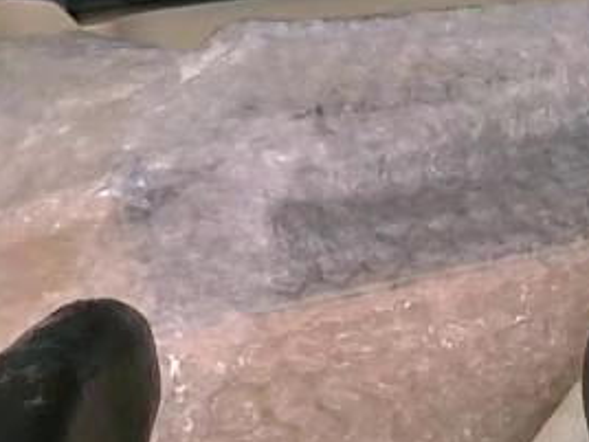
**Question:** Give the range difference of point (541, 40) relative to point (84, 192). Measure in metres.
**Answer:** 0.034

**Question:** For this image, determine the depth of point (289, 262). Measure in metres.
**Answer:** 0.212

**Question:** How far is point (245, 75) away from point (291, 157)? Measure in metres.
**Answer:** 0.033

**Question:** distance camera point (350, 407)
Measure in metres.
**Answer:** 0.200

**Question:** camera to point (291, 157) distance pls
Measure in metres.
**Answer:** 0.233

